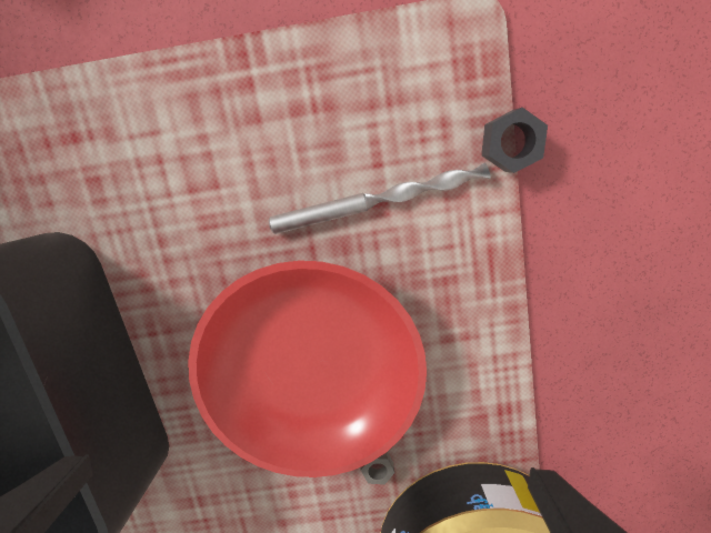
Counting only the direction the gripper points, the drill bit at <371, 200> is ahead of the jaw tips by 0.076 m.
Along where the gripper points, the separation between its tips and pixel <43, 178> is 0.081 m.
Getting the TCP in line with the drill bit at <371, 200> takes 0.016 m right and 0.056 m up.
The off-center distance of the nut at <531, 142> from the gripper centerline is 0.073 m right.
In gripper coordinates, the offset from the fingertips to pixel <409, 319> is 0.030 m right, 0.014 m up and 0.064 m forward.
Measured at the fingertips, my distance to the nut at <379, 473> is 0.104 m.
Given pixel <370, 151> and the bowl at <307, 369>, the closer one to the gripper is the bowl at <307, 369>.
